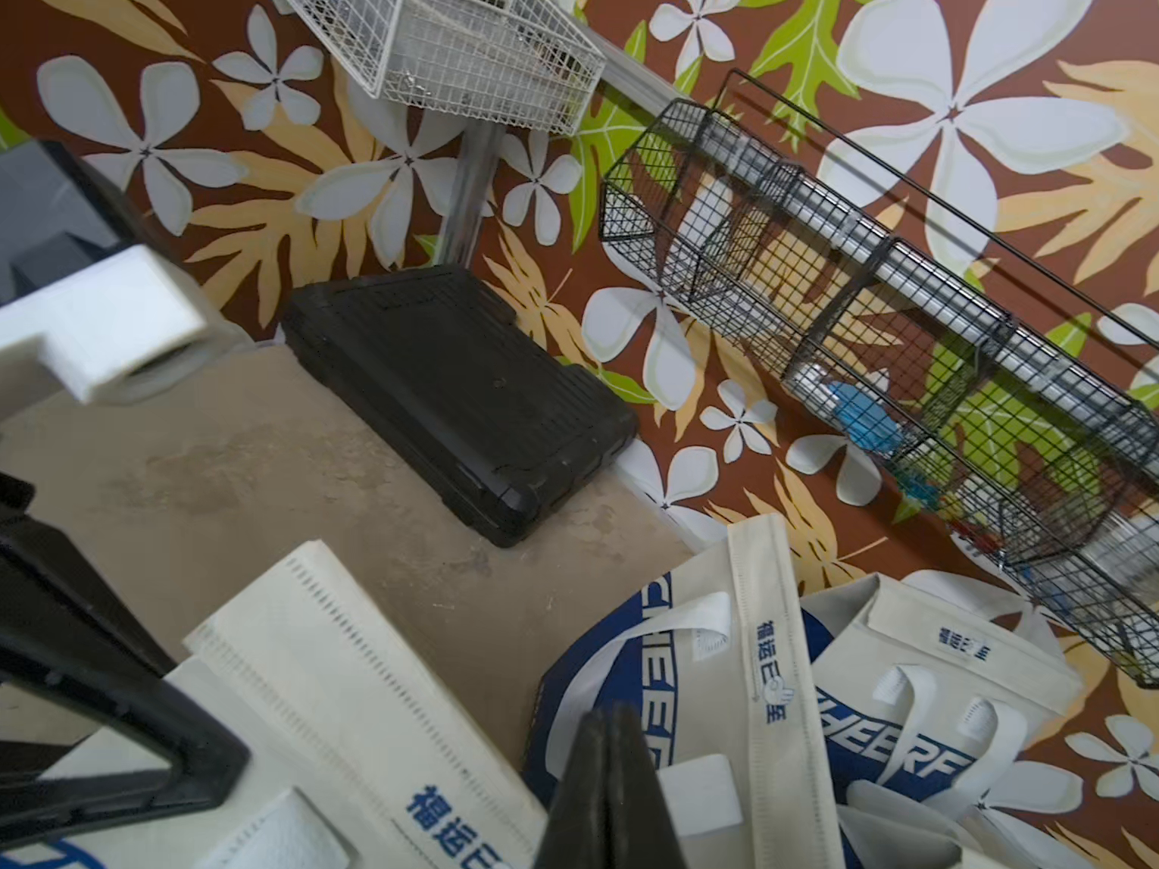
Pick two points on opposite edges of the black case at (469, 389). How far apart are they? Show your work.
Real size ≈ 35.7 cm
Edge pixels: (356, 279), (573, 490)
Size in pixels = √((573 - 356)² + (490 - 279)²) = 303 px
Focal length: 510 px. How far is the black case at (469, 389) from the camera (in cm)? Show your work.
Distance = focal length × real size / size in pixels = 510 × 35.7 / 303 = 60.1 cm
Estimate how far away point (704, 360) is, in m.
0.635
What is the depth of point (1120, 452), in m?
0.423
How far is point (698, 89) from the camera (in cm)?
53.8
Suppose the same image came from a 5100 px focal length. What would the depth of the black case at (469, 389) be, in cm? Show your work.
Distance = focal length × real size / size in pixels = 5100 × 35.7 / 303 = 600.9 cm
